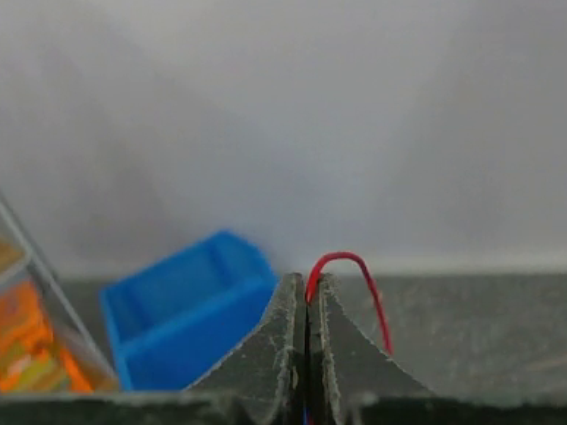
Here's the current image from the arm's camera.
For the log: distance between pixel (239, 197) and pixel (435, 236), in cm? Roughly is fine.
They're about 30 centimetres apart.
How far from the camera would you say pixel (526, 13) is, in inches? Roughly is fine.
Around 24 inches.
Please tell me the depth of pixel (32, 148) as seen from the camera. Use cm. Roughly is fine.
It's about 95 centimetres away.
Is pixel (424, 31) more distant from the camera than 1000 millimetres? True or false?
false
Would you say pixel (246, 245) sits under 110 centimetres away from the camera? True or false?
true
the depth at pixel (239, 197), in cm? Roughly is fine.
89 centimetres.
